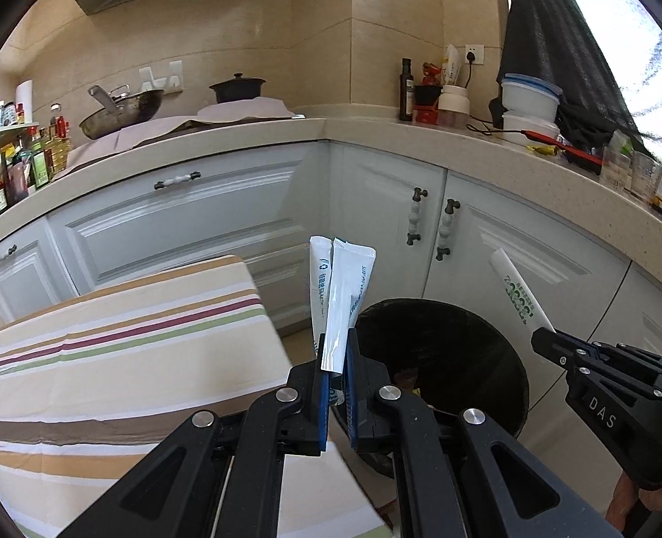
Input: I want the depth gap: how far behind the spot at pixel (228, 293) is the spot at pixel (457, 292)?
Output: About 16.1 centimeters
Input: I want the depth gap: how far behind the spot at pixel (432, 316) is the spot at pixel (206, 251)?
Output: About 28.2 centimeters
Input: I want the depth gap: how far behind the spot at pixel (296, 416) is the spot at pixel (456, 223)?
Output: About 36.9 centimeters
Input: How far are the spot at pixel (228, 293) and the spot at pixel (206, 251) from each other?
Output: About 43.5 centimeters
Input: The spot at pixel (457, 292) to the spot at pixel (296, 416), how far?
Output: About 47.9 centimeters
